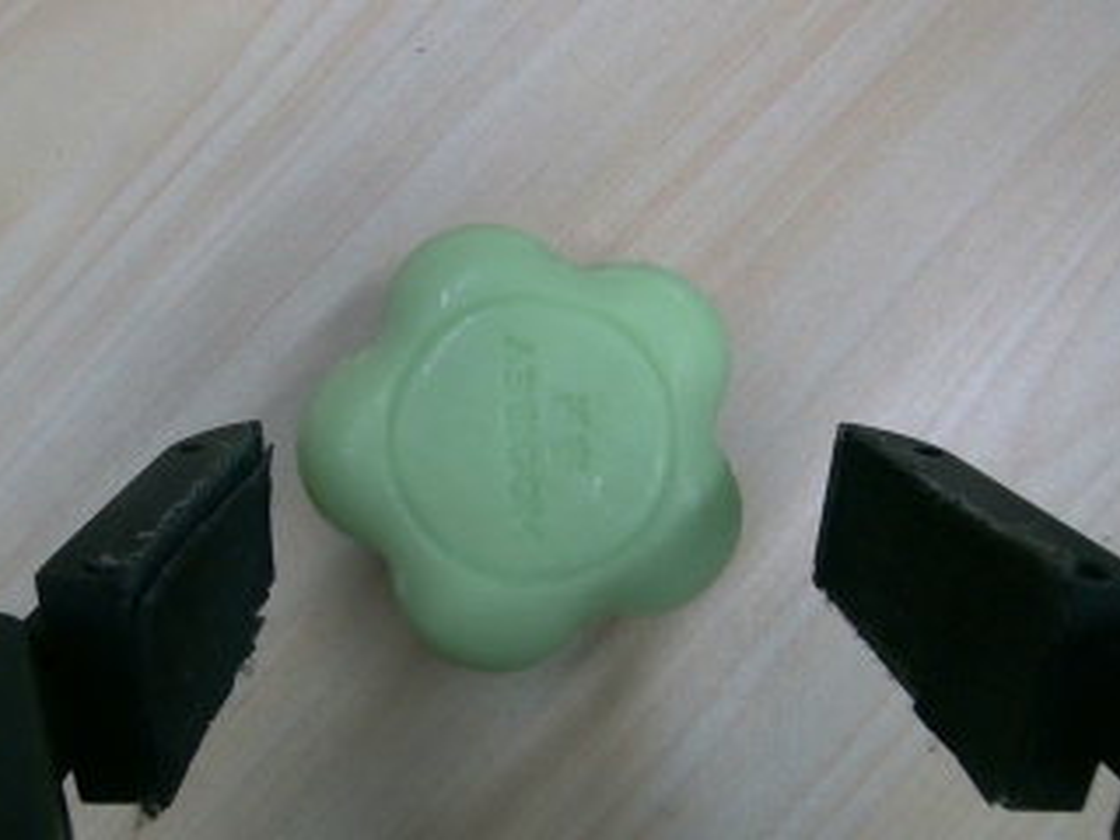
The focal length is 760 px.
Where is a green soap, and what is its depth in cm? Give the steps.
Position in the image: (512, 460)
Opposite edges: (404, 269), (674, 604)
Span in the image = √((674 − 404)² + (604 − 269)²) = 430 px
Real span ≈ 5.9 cm
Distance from the camera = focal length × real span ÷ span in the image = 760 × 5.9 ÷ 430 = 10.4 cm
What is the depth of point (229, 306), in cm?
13.8
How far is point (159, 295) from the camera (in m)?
0.139
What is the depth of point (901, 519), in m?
0.082
